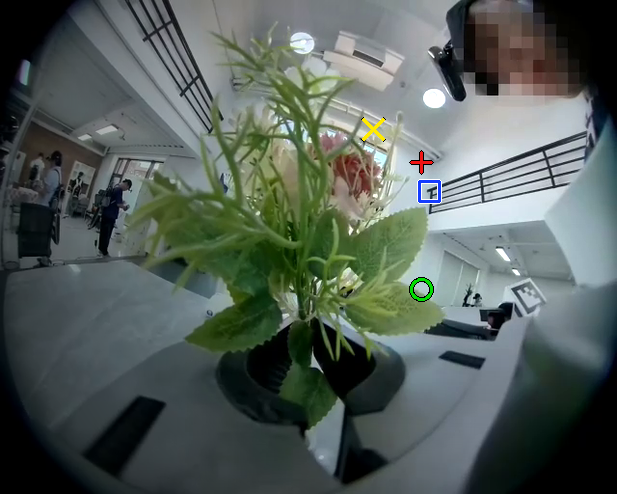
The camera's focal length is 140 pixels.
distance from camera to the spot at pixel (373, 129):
345cm
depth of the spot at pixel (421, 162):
370cm
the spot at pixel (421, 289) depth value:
363cm
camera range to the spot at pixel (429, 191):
370cm
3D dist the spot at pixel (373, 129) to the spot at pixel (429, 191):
261cm
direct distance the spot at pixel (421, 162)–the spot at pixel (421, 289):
408cm
